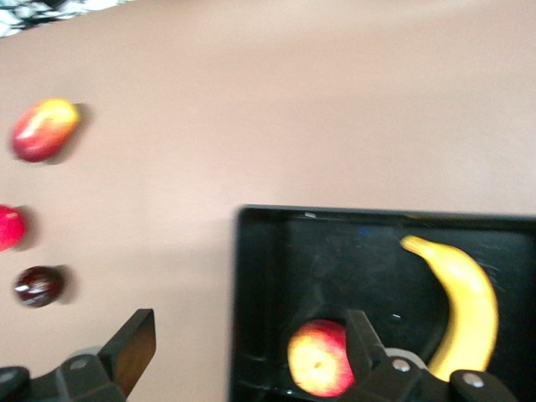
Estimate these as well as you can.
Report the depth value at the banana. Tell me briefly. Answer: 11.8 inches.
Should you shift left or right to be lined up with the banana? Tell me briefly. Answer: right
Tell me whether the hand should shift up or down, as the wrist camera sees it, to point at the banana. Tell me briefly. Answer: Shift down.
